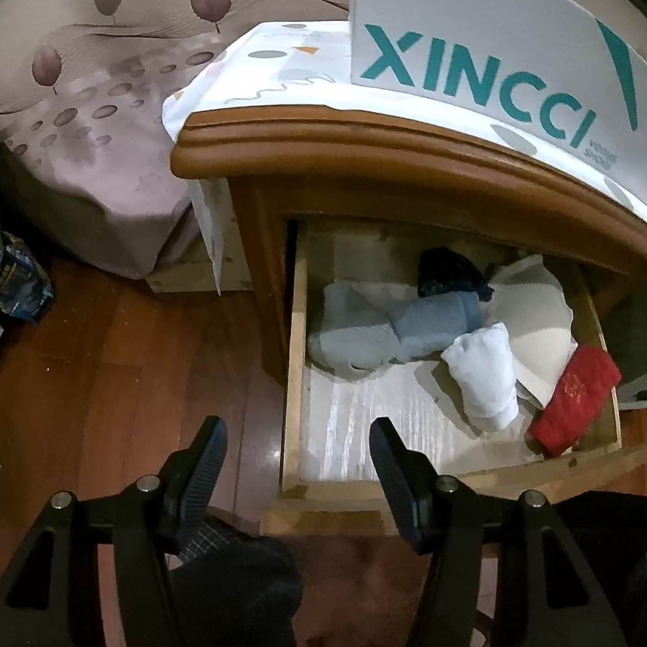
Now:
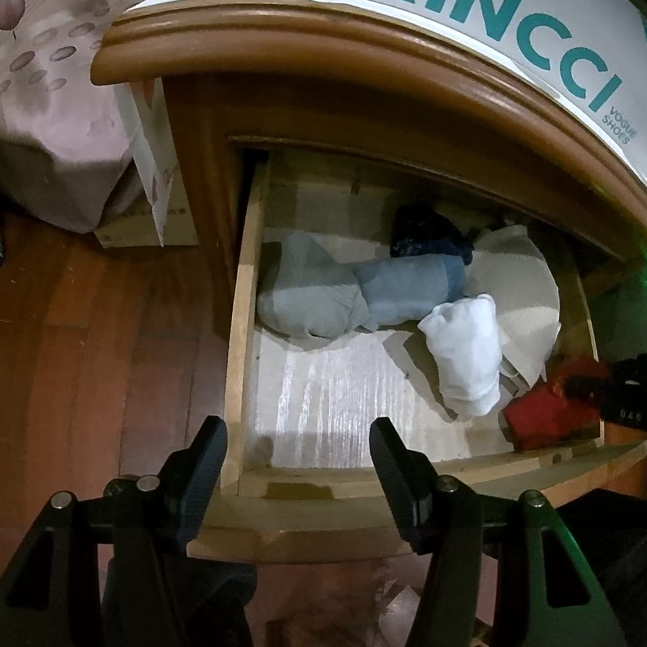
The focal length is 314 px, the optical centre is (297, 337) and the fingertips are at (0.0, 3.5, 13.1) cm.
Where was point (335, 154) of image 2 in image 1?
[365, 219]
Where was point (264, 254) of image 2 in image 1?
[310, 302]
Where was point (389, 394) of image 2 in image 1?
[421, 416]
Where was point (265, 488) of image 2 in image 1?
[311, 500]
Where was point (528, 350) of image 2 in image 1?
[542, 368]
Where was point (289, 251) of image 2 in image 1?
[331, 299]
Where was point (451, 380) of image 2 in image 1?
[471, 401]
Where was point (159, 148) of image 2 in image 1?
[217, 212]
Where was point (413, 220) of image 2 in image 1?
[435, 263]
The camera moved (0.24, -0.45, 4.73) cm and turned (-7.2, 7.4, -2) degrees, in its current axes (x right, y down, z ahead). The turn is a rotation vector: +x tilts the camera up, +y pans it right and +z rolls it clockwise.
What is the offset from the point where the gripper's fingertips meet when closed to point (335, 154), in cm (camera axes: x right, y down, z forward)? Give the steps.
In image 1: (365, 219)
Lens distortion: too large to triangulate
Depth by eye ≈ 15.2 cm
Right of the camera ≈ 2.1 cm
Down from the camera ≈ -10.1 cm
Offset = (right, down, depth) - fingertips = (2.1, -10.1, 15.2) - (0.0, 3.5, 13.1) = (2.1, -13.6, 2.1) cm
Between the fingers? no
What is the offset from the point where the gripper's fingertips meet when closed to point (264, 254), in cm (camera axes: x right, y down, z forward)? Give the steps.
In image 1: (310, 302)
Lens distortion: small
With the camera's turn undone = (310, 302) rotated by (7.2, -7.4, 2) degrees = (271, 261)
Shift in x = 271 - 264 = 7 px, too small to triangulate
Depth by eye ≈ 25.5 cm
Right of the camera ≈ -2.8 cm
Down from the camera ≈ -6.9 cm
Offset = (right, down, depth) - fingertips = (-2.8, -6.9, 25.5) - (0.0, 3.5, 13.1) = (-2.8, -10.4, 12.4) cm
Between the fingers? no
